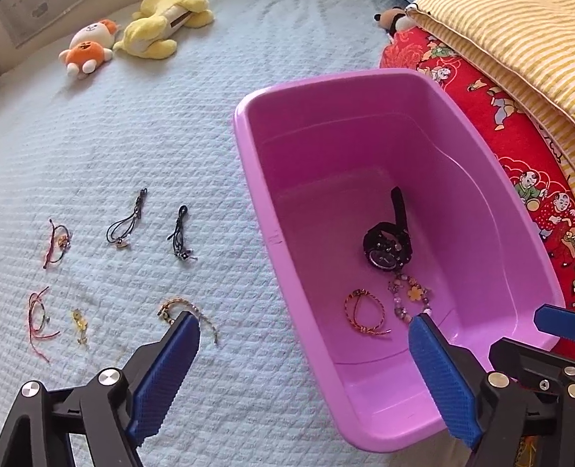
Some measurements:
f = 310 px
Of the spot at pixel (511, 43) and the bed at (105, 150), the more distant from the viewpoint is the bed at (105, 150).
The distance between the lens and the pink tub at (305, 250) is 0.43 m.
In this image, the depth of the black watch at (387, 245) is roughly 0.37 m.
Measured from the camera, the spot at pixel (266, 309) is 0.40 m away.
